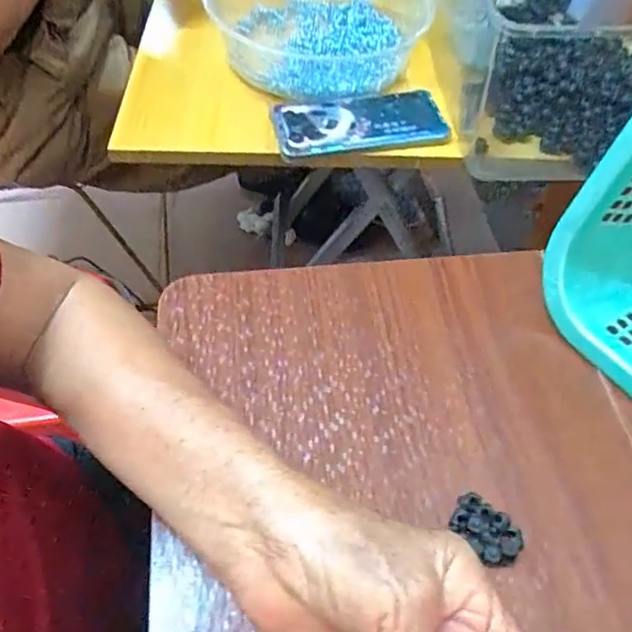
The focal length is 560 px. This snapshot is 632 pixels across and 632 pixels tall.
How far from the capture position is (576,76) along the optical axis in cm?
64.0

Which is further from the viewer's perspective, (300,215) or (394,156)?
(300,215)

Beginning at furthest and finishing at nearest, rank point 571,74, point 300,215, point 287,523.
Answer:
point 300,215 > point 571,74 > point 287,523

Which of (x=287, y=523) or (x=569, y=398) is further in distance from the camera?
(x=569, y=398)

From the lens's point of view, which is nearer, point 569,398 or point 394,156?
point 569,398

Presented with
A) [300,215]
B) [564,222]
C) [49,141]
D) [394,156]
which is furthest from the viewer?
[300,215]

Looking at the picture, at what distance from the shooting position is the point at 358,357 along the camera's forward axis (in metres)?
0.37

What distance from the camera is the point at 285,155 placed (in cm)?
54.5

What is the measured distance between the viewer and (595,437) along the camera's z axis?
34.3cm

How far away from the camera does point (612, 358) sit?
368mm

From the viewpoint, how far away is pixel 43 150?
31.28 inches

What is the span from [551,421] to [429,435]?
7.9 cm

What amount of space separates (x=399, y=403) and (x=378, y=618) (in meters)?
0.18

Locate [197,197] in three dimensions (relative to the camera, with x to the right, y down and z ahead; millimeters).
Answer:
(-258, -249, 1252)

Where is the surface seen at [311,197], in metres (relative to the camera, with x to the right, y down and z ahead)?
(-0.012, -0.230, 1.164)

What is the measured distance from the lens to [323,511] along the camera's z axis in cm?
19.5

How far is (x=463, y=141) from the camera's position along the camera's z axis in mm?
569

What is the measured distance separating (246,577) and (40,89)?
734mm

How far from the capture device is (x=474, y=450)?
33.7 centimetres

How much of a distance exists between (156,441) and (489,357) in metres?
0.23

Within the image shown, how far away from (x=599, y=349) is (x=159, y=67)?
2.648ft

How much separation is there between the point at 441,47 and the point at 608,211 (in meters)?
0.41

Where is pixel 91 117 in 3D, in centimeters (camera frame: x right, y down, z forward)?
(-29.1, -25.1, 75.6)
